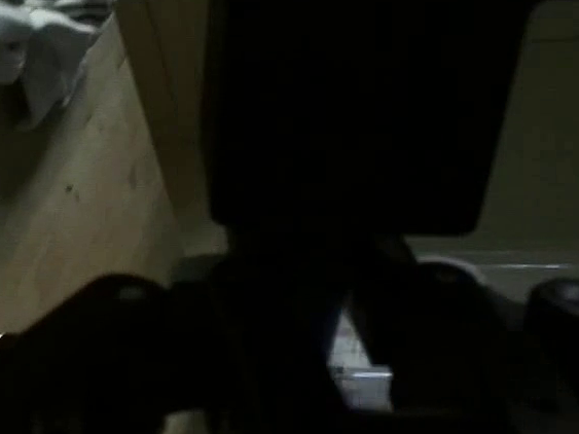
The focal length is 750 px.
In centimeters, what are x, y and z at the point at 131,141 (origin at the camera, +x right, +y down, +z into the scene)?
(-16.7, -8.0, 78.1)

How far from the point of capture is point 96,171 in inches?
27.12

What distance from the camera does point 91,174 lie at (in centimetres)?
67.8

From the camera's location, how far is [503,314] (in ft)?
0.430

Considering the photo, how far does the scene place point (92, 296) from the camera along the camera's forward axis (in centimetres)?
11.8

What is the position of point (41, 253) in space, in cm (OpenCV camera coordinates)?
(-19.7, 3.0, 58.1)

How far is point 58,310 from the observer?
115 millimetres

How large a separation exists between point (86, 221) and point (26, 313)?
0.443ft

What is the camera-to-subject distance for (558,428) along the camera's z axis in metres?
0.094

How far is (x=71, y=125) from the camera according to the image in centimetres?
63.9

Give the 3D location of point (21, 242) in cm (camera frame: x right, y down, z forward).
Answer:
(-20.4, 2.0, 55.1)

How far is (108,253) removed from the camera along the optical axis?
718 millimetres

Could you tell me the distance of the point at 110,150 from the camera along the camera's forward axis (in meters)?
0.729
